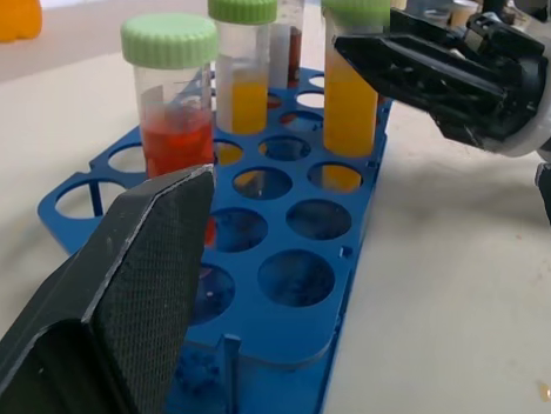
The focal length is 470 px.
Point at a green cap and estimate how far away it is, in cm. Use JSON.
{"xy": [167, 41], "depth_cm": 15.9}
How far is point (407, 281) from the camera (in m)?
0.228
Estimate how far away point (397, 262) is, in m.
0.239
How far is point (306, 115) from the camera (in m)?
0.290
